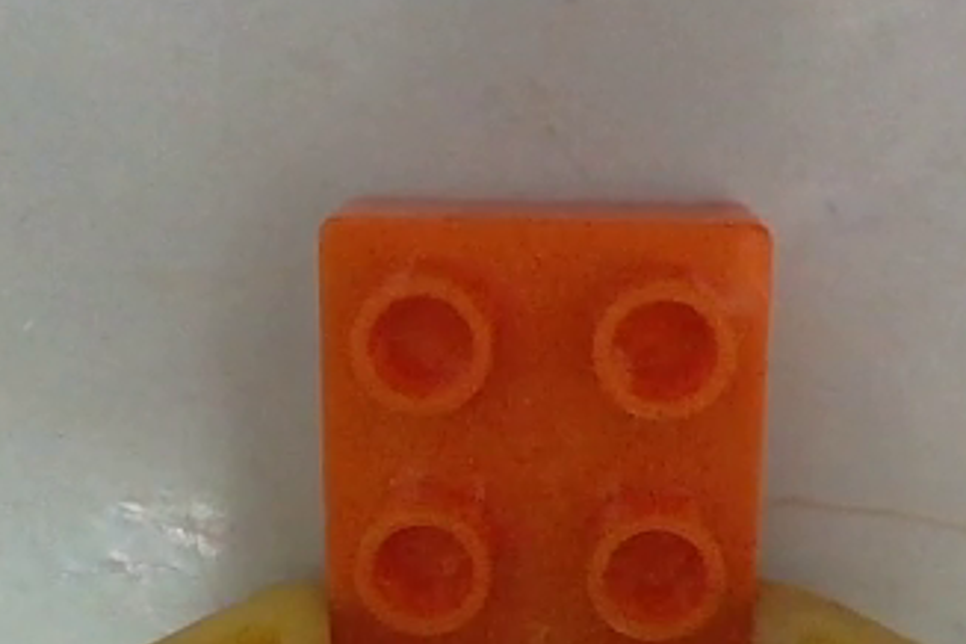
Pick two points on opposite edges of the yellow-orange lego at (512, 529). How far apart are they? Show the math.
True span ≈ 2.9 cm
Endpoints: (329, 528), (754, 532)
Span in pixels = √((754 - 329)² + (532 - 528)²) = 425 px
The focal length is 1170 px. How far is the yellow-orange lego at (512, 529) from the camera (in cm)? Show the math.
Depth = focal length × true span / span in pixels = 1170 × 2.9 / 425 = 8.0 cm
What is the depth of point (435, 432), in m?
0.079
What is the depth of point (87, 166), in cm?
9.0
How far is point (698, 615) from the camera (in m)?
0.077
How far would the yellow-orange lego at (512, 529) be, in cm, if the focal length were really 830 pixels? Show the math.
Depth = focal length × true span / span in pixels = 830 × 2.9 / 425 = 5.7 cm
